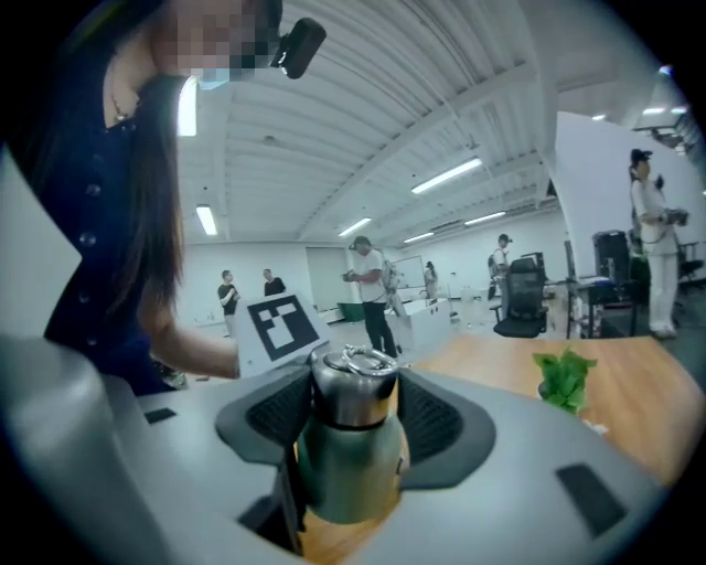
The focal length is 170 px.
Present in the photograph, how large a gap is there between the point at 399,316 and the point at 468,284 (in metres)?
3.29

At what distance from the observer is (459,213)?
3824 mm

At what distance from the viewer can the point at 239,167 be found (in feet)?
5.03

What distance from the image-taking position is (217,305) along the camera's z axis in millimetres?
3026

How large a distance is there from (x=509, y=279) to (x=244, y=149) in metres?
3.07

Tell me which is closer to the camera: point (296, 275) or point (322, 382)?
point (322, 382)

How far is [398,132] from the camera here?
150.0 centimetres

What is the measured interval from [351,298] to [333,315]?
710 millimetres

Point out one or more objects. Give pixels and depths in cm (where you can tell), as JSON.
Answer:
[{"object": "lid", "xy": [354, 390], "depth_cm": 6.8}, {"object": "little metal ring", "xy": [359, 356]}]

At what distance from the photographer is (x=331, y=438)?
6.6 centimetres

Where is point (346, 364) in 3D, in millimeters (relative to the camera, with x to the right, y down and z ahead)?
(-3, 38, 76)

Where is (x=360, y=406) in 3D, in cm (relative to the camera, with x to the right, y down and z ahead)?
(0.3, 5.7, 6.7)

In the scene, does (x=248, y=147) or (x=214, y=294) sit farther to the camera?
(x=214, y=294)

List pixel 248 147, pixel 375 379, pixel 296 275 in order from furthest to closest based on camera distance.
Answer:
1. pixel 296 275
2. pixel 248 147
3. pixel 375 379

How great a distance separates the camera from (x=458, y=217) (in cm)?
387.1

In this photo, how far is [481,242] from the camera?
3854 millimetres

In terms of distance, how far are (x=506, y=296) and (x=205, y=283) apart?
5.06 meters

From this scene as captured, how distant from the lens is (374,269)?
5.495ft
